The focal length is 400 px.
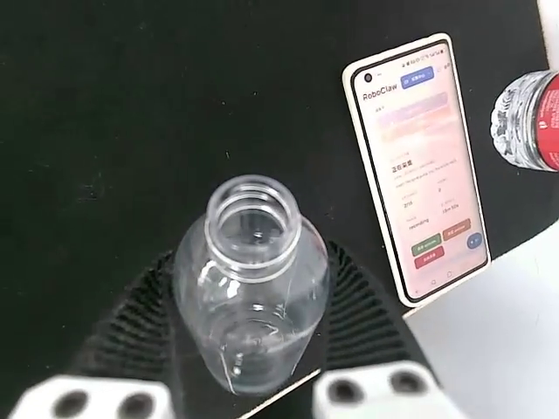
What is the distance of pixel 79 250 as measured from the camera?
19.8 cm

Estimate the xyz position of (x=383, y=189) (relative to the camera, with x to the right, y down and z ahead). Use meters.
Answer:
(0.066, -0.009, 0.241)

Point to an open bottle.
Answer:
(251, 296)

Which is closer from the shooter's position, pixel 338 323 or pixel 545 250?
pixel 338 323

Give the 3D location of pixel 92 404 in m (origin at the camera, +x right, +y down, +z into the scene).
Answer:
(-0.034, 0.038, 0.075)

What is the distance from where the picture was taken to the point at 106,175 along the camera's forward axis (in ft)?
0.64

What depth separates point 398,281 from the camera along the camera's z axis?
25.8 centimetres

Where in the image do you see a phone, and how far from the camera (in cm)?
[417,165], 24.4 cm

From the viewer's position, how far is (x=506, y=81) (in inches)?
10.27

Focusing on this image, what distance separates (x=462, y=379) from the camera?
1.101 ft

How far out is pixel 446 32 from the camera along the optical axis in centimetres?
23.8

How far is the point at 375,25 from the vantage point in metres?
0.22

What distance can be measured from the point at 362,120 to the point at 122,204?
13.9cm

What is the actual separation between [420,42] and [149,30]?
5.90 inches

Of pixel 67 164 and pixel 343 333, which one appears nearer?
pixel 343 333

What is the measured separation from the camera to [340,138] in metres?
0.23

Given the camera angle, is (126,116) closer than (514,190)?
Yes

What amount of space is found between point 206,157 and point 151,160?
28 mm

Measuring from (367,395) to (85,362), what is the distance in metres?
0.06
